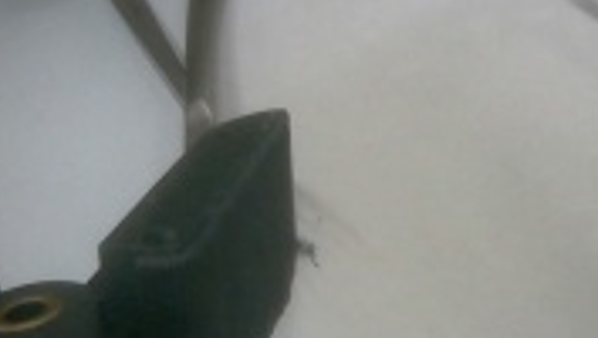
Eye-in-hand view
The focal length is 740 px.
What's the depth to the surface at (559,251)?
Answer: Approximately 22.6cm.
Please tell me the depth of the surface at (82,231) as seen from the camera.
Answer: Approximately 28.5cm.
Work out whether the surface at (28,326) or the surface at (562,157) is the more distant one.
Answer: The surface at (562,157).
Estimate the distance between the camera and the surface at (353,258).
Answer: Approximately 24.6cm.
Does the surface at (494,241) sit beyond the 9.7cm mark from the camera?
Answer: Yes.
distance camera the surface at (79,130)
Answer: Approximately 31.7cm.
